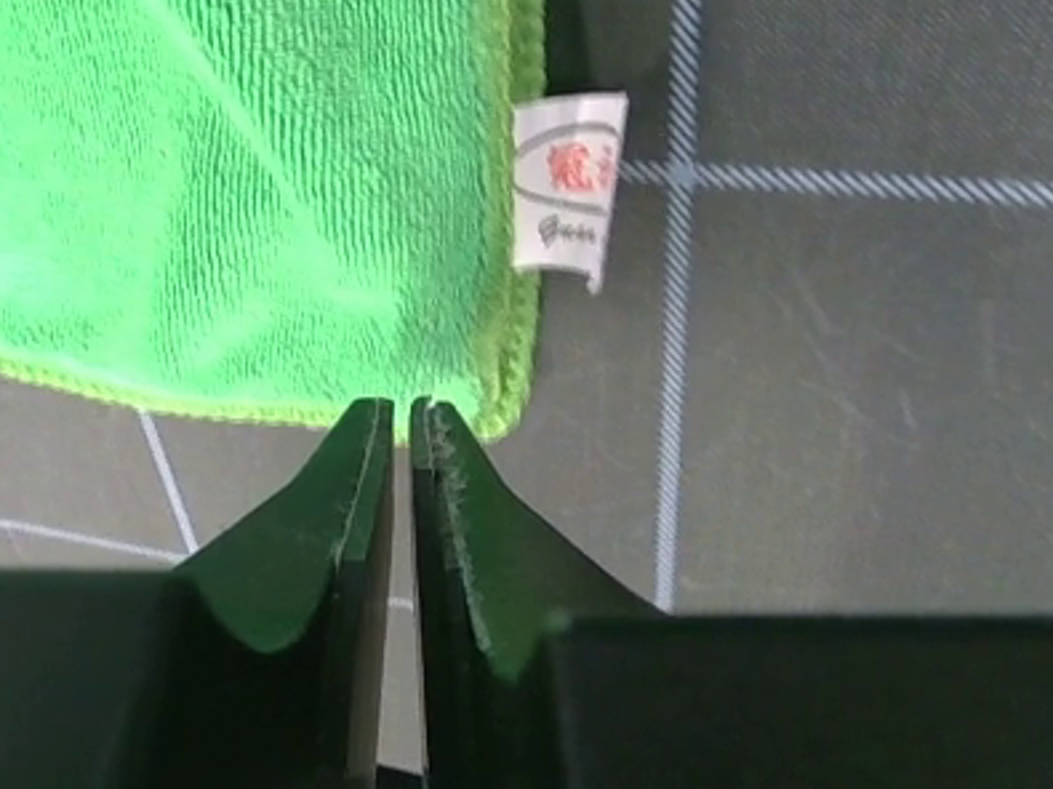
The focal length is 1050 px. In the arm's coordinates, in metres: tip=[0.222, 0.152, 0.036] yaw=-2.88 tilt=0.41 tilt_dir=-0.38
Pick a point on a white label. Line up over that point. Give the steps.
White label: pixel (569, 137)
Going straight down, the gripper lands at: (433, 356)
Error right in the image ≈ 0.016 m
Error up in the image ≈ 0.036 m
Image right, in the arm's axes = (cos(yaw), sin(yaw)) = (cos(-2.88), sin(-2.88)) = (-0.966, -0.259)
Image up, in the arm's axes = (-sin(yaw), cos(yaw)) = (0.259, -0.966)
Move = error right × image right + error up × image up = 0.016 × (-0.966, -0.259) + 0.036 × (0.259, -0.966) = (-0.006, -0.039) m
Goal = tip + move = (0.222, 0.152) + (-0.006, -0.039) = (0.216, 0.113) m
Distance to move = √((-0.006)² + (-0.039)²) = 0.039 m
Lined up already (within 0.02 m)? 0.039 ≥ 0.02, so no
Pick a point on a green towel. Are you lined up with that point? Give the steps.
Green towel: pixel (49, 19)
Going straight down, the gripper lands at: (433, 356)
Error right in the image ≈ -0.058 m
Error up in the image ≈ 0.047 m
Image right, in the arm's axes = (cos(yaw), sin(yaw)) = (cos(-2.88), sin(-2.88)) = (-0.966, -0.259)
Image up, in the arm's axes = (-sin(yaw), cos(yaw)) = (0.259, -0.966)
Move = error right × image right + error up × image up = -0.058 × (-0.966, -0.259) + 0.047 × (0.259, -0.966) = (0.068, -0.030) m
Goal = tip + move = (0.222, 0.152) + (0.068, -0.030) = (0.290, 0.122) m
Distance to move = √(0.068² + (-0.030)²) = 0.074 m
Lined up (within 0.02 m)? 0.074 ≥ 0.02, so no
